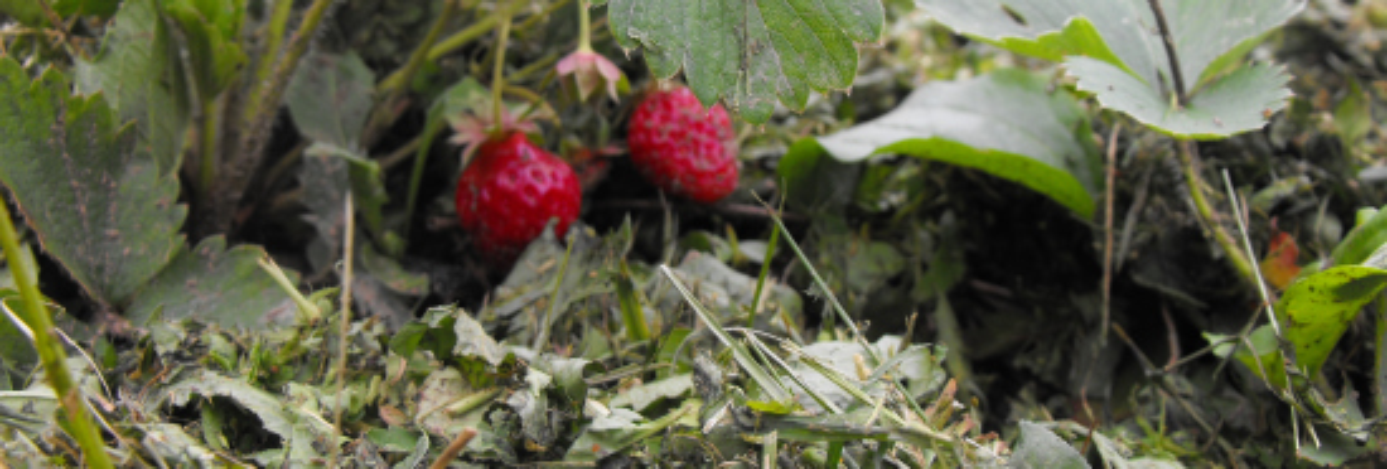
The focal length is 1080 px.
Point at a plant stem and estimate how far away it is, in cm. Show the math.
Location: (1211, 213)
Opposite edges: (1181, 142), (1249, 283)
Size in the image = sqrt((1249 - 1181)^2 + (283 - 142)^2) = 157 px
Actual size: about 2.8 cm
Depth = focal length * actual size / size in the image = 1080 * 2.8 / 157 = 19.3 cm
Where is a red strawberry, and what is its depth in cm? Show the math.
Location: (515, 195)
Opposite edges: (465, 228), (563, 162)
Size in the image = sqrt((563 - 465)^2 + (228 - 162)^2) = 118 px
Actual size: about 2.3 cm
Depth = focal length * actual size / size in the image = 1080 * 2.3 / 118 = 21.1 cm
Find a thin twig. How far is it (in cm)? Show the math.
Location: (1108, 233)
Opposite edges: (1100, 346), (1113, 127)
Size in the image = sqrt((1113 - 1100)^2 + (346 - 127)^2) = 219 px
Actual size: about 4.1 cm
Depth = focal length * actual size / size in the image = 1080 * 4.1 / 219 = 20.2 cm
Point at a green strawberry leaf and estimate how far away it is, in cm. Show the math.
Location: (984, 134)
Opposite edges: (795, 144), (1095, 152)
Size in the image = sqrt((1095 - 795)^2 + (152 - 144)^2) = 300 px
Actual size: about 5.9 cm
Depth = focal length * actual size / size in the image = 1080 * 5.9 / 300 = 21.2 cm
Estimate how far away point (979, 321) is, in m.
0.22
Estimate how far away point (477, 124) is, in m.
0.21
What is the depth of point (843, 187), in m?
0.22
